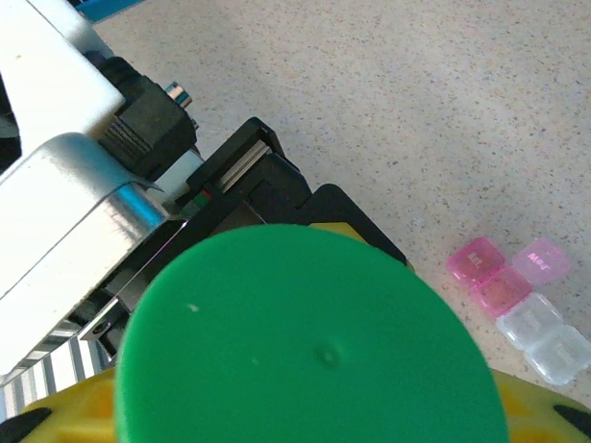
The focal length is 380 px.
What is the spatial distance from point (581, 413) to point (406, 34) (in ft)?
1.457

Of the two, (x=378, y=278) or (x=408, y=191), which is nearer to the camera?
(x=378, y=278)

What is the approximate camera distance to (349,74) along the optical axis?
0.419m

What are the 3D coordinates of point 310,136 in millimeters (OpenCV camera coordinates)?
(16, -89, 397)

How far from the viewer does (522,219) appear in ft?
1.082

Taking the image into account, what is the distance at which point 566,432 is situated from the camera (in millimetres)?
60

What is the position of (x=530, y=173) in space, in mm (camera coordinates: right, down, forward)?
(216, -44, 344)

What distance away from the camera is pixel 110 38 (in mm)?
505

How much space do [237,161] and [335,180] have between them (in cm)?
24.4

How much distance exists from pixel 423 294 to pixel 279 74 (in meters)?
0.418

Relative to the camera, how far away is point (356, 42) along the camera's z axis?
0.434 meters

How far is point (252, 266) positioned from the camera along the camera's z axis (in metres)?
0.059

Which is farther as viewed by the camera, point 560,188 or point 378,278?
point 560,188

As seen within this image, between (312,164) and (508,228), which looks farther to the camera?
(312,164)

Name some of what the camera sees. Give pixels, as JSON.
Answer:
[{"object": "pink-and-clear pill box", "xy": [518, 304]}]

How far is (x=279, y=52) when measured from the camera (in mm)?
448

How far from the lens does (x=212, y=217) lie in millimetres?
127

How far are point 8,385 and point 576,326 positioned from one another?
0.500m
